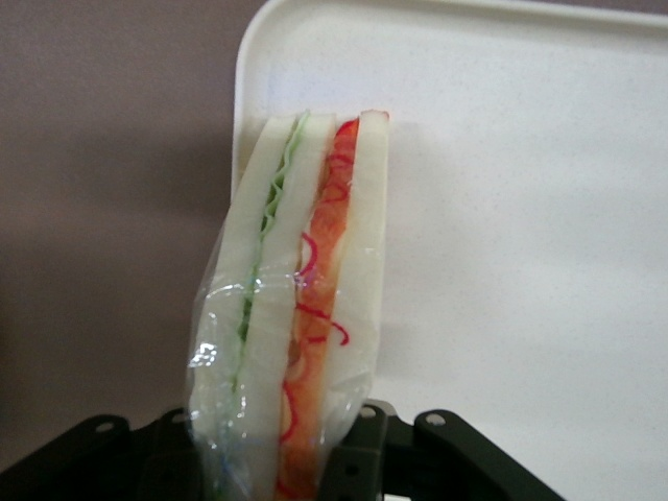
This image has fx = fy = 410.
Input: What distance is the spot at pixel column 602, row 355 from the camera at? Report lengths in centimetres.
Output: 19.3 centimetres
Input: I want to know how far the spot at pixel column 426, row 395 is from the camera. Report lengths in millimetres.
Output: 206 millimetres
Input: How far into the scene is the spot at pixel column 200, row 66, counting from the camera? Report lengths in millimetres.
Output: 171 millimetres
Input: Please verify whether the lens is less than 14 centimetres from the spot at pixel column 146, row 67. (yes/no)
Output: no
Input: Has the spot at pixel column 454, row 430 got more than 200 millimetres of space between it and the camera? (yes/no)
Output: no
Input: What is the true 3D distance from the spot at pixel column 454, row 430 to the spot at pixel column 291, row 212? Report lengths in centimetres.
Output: 7.7 centimetres
